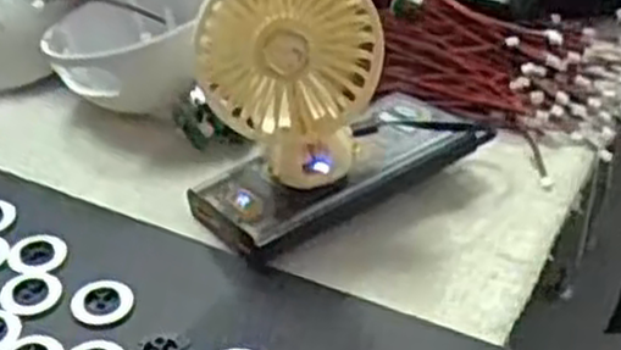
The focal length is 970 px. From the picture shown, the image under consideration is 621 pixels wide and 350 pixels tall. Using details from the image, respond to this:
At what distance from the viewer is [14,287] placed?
0.457 metres

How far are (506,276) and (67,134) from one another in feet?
0.893

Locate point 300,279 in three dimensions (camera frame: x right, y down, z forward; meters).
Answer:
(-0.005, 0.051, 0.469)

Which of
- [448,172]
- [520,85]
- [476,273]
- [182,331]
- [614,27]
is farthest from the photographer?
[614,27]

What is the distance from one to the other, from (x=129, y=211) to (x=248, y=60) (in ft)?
0.356

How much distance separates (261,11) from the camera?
46.5 cm

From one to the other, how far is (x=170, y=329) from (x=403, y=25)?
0.266 metres

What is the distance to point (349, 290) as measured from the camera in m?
0.468

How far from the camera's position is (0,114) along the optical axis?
1.929 feet

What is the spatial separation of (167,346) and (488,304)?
155 mm

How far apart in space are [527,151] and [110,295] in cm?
25.9

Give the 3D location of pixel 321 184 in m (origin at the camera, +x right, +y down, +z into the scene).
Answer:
(0.006, 0.005, 0.490)

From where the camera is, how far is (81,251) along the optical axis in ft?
1.578

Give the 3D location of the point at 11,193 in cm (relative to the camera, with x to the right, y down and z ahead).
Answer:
(-16.1, 1.0, 51.9)

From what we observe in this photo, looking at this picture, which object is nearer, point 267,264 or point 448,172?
point 267,264

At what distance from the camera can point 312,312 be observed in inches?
17.77

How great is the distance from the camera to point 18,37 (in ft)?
1.944

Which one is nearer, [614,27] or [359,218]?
[359,218]

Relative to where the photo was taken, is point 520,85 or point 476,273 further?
point 520,85

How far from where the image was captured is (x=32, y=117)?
58.7 centimetres

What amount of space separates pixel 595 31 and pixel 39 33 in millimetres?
368

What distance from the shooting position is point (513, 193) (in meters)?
0.541

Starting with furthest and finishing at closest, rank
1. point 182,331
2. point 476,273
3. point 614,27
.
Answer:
point 614,27 > point 476,273 > point 182,331
